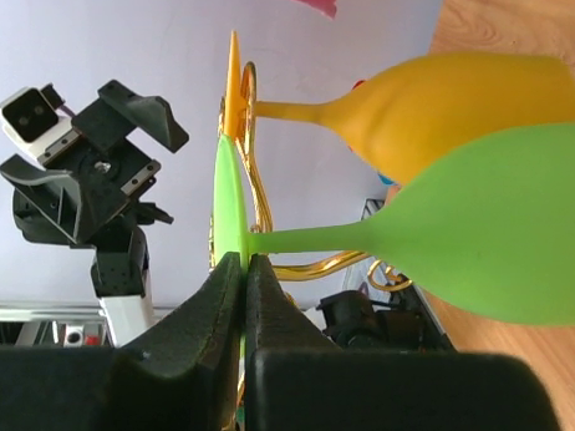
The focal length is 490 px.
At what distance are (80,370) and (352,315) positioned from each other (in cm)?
67.0

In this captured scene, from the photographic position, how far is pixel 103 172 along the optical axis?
455 millimetres

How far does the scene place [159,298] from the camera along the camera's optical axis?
103.2 cm

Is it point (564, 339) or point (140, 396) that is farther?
point (564, 339)

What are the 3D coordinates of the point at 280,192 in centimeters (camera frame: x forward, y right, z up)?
(93.4, -1.4, 4.5)

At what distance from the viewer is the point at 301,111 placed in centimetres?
25.3

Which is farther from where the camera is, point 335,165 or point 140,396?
point 335,165

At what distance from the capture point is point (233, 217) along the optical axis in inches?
6.03

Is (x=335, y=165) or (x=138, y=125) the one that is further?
(x=335, y=165)

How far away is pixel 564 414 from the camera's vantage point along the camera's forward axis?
0.47 metres

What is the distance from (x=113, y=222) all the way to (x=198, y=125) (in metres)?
0.36

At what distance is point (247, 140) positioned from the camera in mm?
236

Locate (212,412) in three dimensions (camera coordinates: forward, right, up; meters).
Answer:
(0.063, -0.010, -0.025)

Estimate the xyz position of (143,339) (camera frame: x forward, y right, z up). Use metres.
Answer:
(0.084, -0.025, -0.022)

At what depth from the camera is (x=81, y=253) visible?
3.067ft

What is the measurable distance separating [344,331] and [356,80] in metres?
0.43

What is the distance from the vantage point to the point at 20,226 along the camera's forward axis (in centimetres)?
49.4

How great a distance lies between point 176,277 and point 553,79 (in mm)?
872

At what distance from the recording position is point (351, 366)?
0.03 metres

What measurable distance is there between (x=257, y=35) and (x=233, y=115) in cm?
58.4

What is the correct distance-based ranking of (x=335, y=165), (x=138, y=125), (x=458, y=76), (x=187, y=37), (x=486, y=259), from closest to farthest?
(x=486, y=259) < (x=458, y=76) < (x=138, y=125) < (x=187, y=37) < (x=335, y=165)

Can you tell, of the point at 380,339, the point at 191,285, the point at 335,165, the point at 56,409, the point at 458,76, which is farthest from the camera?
the point at 191,285

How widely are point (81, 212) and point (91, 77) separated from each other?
1.539 feet
